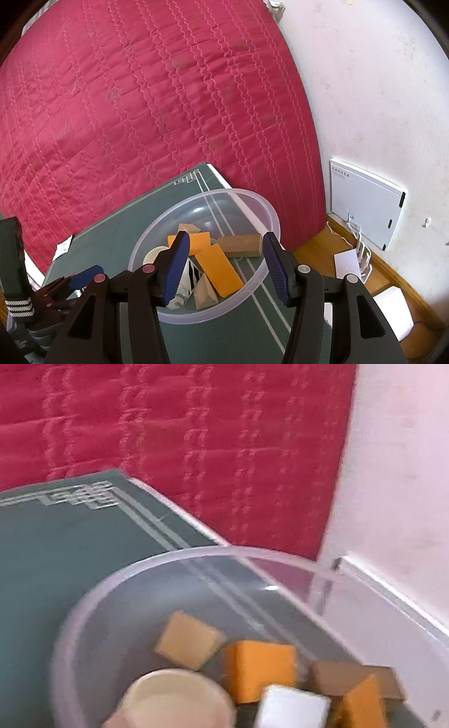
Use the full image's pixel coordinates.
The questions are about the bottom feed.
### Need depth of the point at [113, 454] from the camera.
The estimated depth of the point at [113, 454] from the camera is 51.5 centimetres.

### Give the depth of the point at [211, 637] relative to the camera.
Measured from the camera, the point at [211, 637] is 23.5 centimetres away.

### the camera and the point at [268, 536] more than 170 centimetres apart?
No

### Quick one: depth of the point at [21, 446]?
The camera is separated from the point at [21, 446] by 43.1 centimetres.

